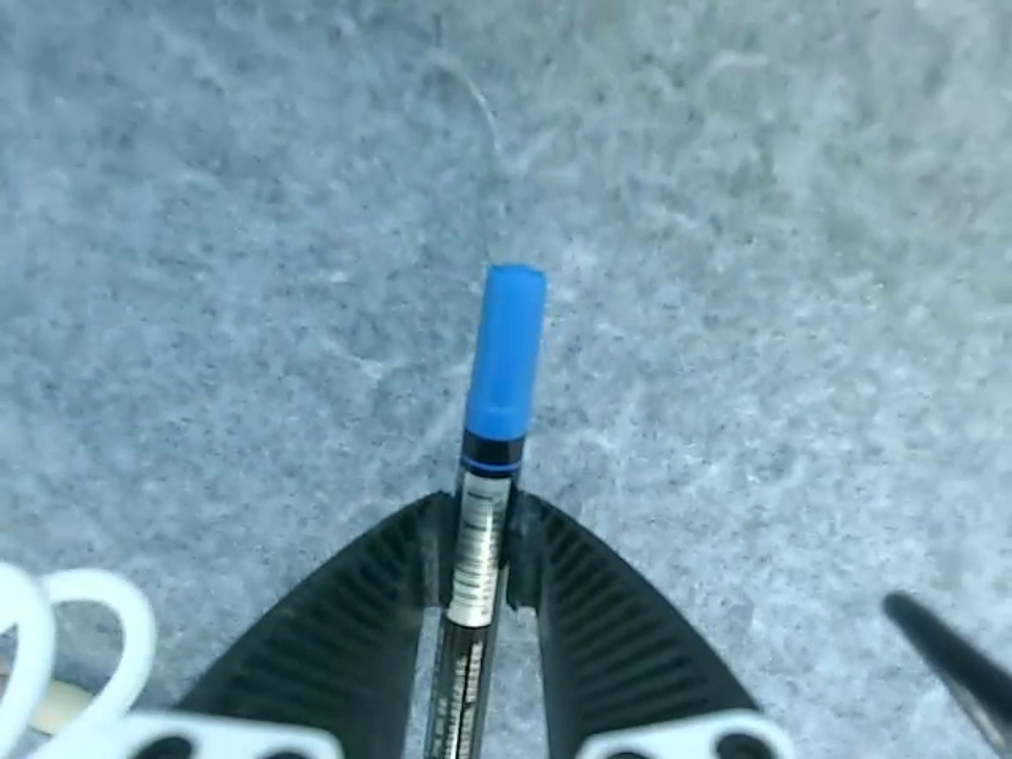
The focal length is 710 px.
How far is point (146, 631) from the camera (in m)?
0.172
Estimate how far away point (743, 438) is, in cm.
15.5
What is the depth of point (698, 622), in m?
0.166
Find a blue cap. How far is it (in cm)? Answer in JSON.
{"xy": [500, 396], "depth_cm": 11.5}
